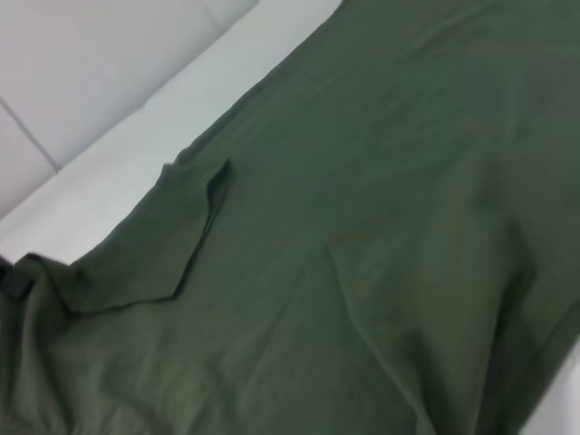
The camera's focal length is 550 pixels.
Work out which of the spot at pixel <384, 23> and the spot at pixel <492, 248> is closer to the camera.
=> the spot at pixel <492, 248>
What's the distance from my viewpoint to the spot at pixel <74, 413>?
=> roughly 0.368 metres
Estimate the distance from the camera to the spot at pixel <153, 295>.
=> roughly 0.436 metres
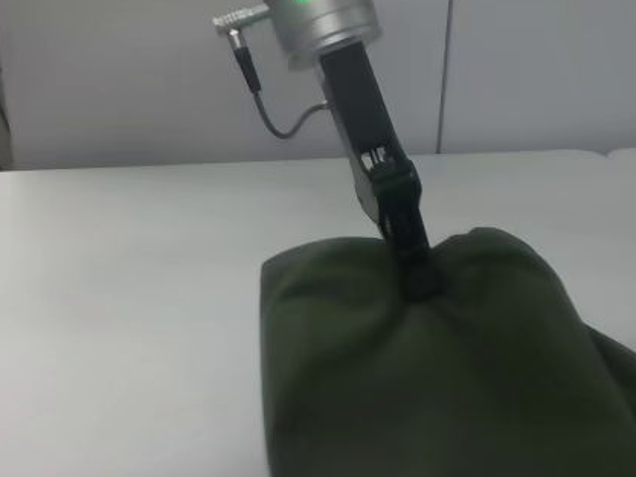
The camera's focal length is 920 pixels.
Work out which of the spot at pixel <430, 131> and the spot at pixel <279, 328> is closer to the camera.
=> the spot at pixel <279, 328>
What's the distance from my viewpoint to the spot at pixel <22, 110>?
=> roughly 0.853 metres
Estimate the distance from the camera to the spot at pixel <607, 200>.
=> roughly 0.796 metres
